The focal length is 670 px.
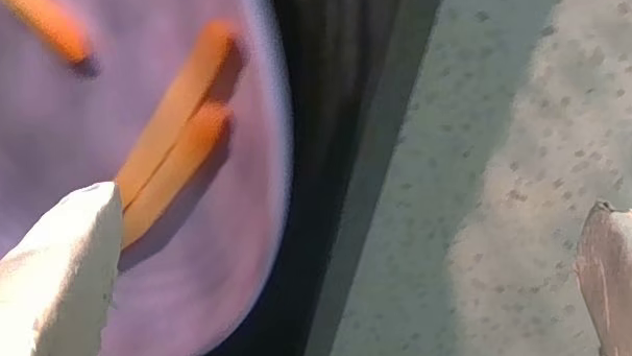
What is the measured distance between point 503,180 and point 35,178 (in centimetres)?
15.7

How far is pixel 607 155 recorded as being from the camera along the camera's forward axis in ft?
0.61

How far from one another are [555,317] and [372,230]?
0.216 feet

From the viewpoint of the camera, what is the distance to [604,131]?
0.18 m

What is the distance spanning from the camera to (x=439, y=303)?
0.23 m

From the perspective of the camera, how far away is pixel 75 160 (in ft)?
0.72

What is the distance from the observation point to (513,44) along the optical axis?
0.19 m

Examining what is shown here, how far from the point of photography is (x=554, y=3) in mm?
178

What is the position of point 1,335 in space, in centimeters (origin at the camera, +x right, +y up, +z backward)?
(-4.0, -2.0, -8.1)

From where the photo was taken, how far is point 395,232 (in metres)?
0.23

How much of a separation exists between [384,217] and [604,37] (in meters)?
0.09

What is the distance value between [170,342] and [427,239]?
9.0 centimetres

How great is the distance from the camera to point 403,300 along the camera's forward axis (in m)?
0.24

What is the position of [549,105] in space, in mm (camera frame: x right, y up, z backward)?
(63, 19, -189)

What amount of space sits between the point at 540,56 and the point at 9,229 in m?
0.19

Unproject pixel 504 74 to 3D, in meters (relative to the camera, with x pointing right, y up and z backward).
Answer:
(0.052, 0.028, -0.191)

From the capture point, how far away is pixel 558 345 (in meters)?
0.22
